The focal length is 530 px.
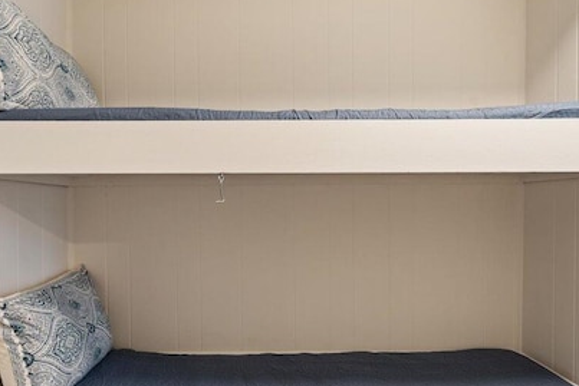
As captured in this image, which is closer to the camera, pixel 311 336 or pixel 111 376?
pixel 111 376

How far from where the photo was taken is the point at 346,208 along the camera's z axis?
1.79 metres

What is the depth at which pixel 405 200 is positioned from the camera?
179 cm

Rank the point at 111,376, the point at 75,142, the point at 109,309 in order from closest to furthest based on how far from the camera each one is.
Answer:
the point at 75,142 < the point at 111,376 < the point at 109,309

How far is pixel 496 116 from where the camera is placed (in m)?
1.13

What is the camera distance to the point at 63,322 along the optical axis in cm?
133

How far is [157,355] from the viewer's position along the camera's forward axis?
5.56ft

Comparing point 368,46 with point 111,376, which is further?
point 368,46

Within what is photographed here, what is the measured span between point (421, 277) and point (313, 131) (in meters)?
0.89

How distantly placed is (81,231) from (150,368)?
0.52m

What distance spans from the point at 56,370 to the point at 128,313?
53 centimetres

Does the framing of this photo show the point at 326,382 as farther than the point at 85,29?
No

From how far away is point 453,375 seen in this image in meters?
1.54

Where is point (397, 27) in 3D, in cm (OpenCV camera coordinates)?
(36, -55, 178)

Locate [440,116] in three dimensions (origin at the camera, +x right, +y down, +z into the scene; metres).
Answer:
(0.32, -0.16, 1.13)

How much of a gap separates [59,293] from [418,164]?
1023mm

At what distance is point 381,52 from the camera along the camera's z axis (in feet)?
5.84

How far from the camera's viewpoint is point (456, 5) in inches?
70.2

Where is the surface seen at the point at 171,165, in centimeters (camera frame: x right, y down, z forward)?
(-24, -6, 109)

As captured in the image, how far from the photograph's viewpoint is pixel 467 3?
5.85ft

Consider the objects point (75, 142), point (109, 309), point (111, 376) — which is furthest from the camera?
point (109, 309)

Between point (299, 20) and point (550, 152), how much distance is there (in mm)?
968

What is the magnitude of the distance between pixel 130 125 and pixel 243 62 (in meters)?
0.77
